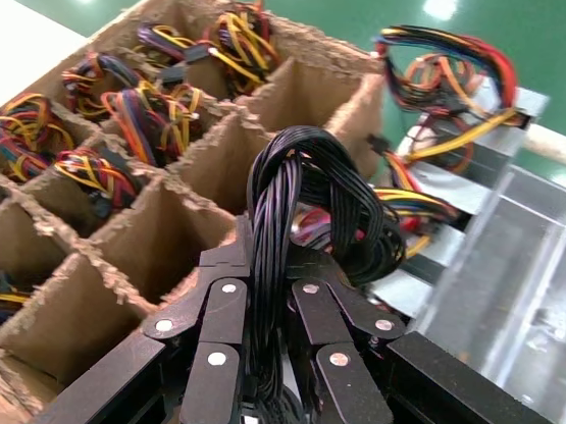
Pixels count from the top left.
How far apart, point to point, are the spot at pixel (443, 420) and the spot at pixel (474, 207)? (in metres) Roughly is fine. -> 0.32 m
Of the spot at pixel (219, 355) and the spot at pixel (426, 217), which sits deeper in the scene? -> the spot at pixel (426, 217)
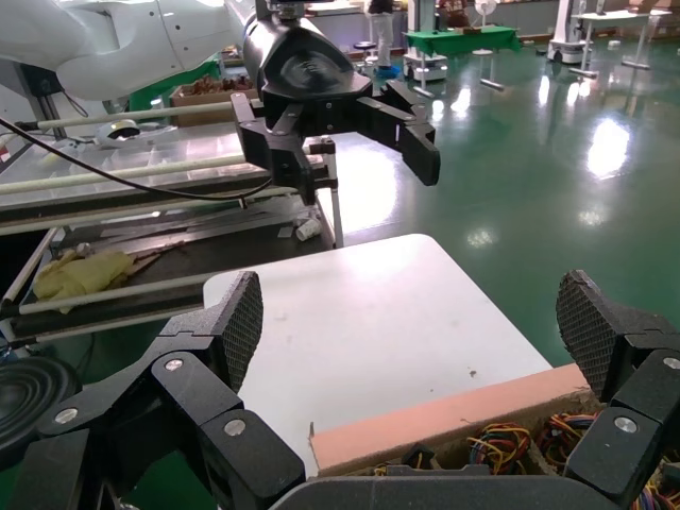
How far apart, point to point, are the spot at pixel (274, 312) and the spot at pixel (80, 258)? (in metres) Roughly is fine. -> 1.05 m
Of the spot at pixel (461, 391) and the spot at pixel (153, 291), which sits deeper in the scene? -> the spot at pixel (153, 291)
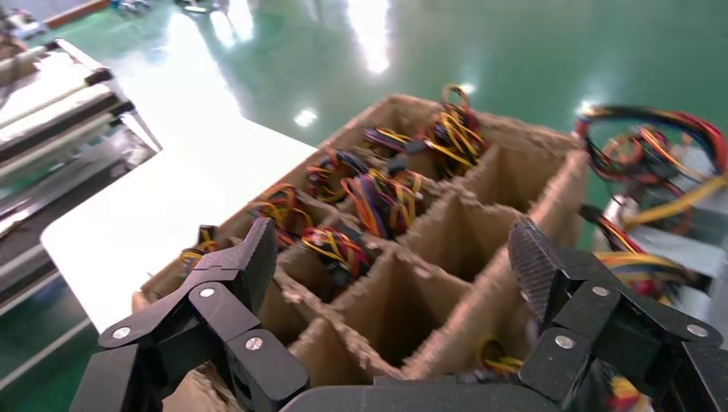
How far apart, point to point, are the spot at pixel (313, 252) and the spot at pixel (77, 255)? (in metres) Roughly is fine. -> 0.75 m
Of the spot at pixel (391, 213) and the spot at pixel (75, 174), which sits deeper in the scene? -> the spot at pixel (75, 174)
